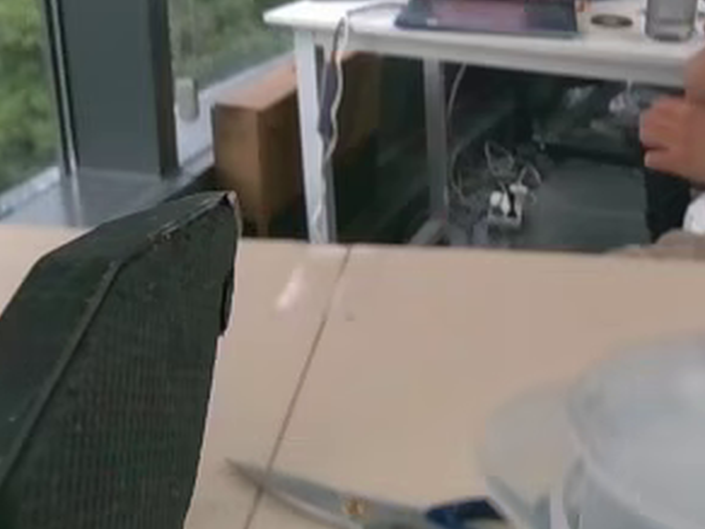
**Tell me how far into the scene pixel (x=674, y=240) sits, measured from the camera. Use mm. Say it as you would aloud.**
one thousand millimetres

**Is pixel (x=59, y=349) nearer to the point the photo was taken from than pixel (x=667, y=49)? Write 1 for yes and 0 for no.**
1

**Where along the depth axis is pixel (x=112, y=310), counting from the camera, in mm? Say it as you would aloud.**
seventy-six millimetres

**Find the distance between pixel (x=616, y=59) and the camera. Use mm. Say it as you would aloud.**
one thousand three hundred four millimetres

